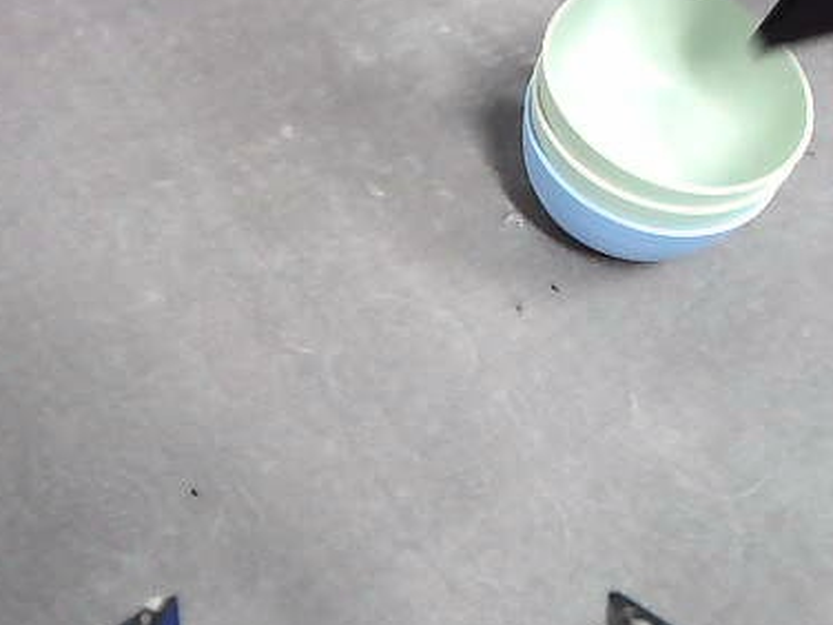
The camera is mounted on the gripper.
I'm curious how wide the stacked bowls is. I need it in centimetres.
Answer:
13.6
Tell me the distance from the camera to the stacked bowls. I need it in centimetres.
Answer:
54.7
